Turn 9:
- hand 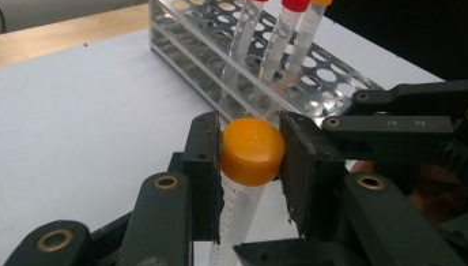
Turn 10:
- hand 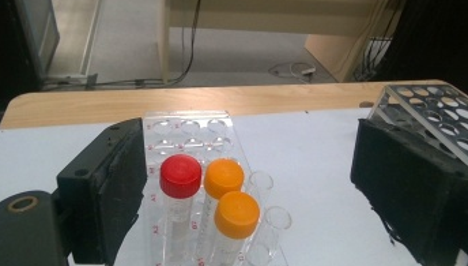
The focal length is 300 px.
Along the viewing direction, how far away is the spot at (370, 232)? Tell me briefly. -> About 29.4 cm.
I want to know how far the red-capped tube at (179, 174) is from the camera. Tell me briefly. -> Roughly 14.5 cm from the viewpoint.
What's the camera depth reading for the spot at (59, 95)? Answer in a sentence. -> I'd say 40.4 cm.
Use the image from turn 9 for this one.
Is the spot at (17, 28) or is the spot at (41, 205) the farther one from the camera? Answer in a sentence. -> The spot at (17, 28) sits farther back.
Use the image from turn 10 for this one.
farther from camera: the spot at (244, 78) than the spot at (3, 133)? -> Yes.
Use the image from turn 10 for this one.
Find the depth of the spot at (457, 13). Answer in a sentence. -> I'd estimate 122.6 cm.
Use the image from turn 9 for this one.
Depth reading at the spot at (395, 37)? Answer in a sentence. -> I'd say 99.9 cm.
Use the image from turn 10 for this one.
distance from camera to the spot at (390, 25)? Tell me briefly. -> Roughly 172.0 cm from the viewpoint.
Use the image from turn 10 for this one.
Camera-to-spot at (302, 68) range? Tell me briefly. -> Roughly 208.4 cm.
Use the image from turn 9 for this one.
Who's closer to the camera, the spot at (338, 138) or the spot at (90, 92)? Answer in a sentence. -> The spot at (338, 138) is the nearer one.
